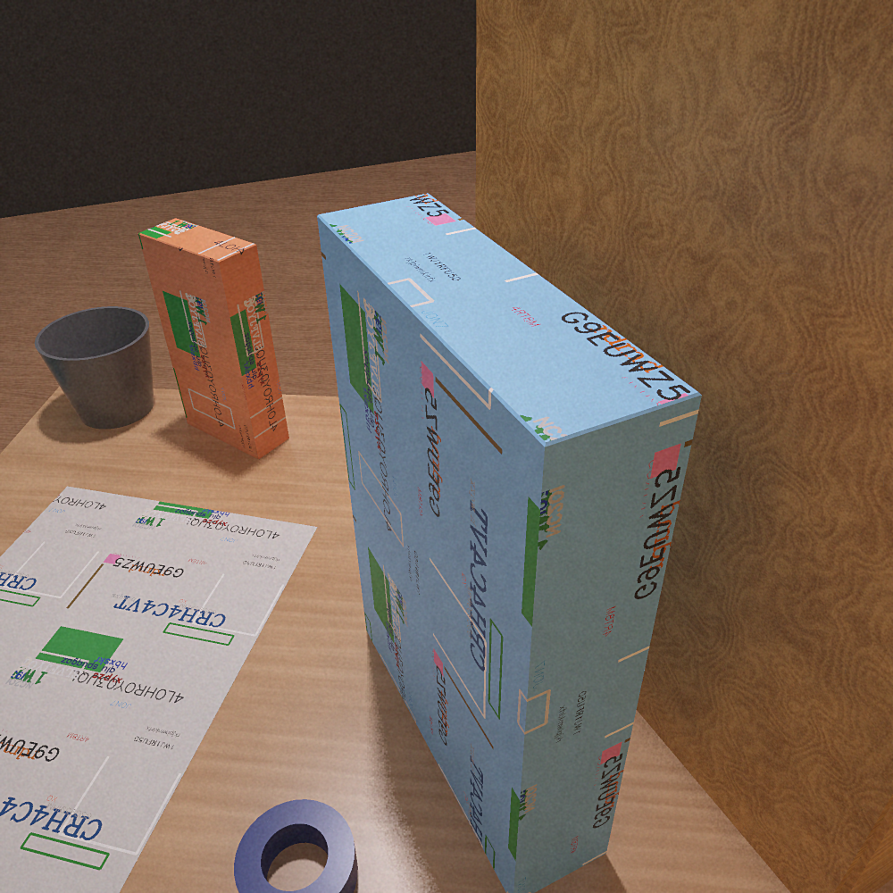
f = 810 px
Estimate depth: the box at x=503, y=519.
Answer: The camera depth at the box at x=503, y=519 is 0.259 m.
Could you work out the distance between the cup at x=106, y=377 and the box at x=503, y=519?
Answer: The segment joining the cup at x=106, y=377 and the box at x=503, y=519 has a length of 0.504 m.
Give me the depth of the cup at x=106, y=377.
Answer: Measured from the camera, the cup at x=106, y=377 is 0.661 m away.
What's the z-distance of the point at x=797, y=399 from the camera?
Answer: The range from the camera to the point at x=797, y=399 is 0.291 m.
